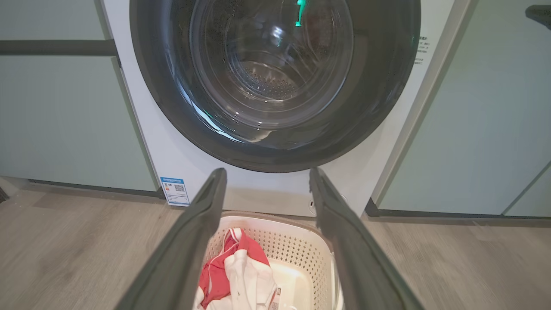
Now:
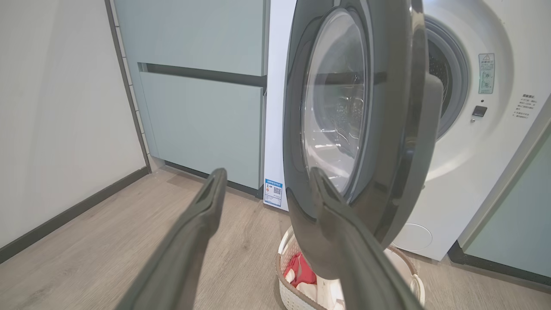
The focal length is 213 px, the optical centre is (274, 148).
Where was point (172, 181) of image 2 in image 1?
[41, 203]
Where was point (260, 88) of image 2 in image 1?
[111, 58]
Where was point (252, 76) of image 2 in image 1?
[93, 42]
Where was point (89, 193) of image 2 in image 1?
out of view
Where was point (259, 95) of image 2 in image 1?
[113, 68]
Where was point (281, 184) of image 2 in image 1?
[182, 179]
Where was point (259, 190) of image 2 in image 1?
[159, 191]
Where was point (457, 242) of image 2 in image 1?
[371, 199]
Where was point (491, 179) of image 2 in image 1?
[393, 135]
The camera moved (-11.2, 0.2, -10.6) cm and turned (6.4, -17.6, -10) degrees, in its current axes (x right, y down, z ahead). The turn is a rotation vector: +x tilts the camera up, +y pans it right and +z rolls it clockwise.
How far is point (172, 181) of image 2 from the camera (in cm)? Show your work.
In image 1: (41, 203)
Lens distortion: too large to triangulate
Depth by eye ≈ 100.7 cm
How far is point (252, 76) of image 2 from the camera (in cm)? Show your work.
In image 1: (93, 42)
Lens distortion: too large to triangulate
Depth by eye ≈ 61.6 cm
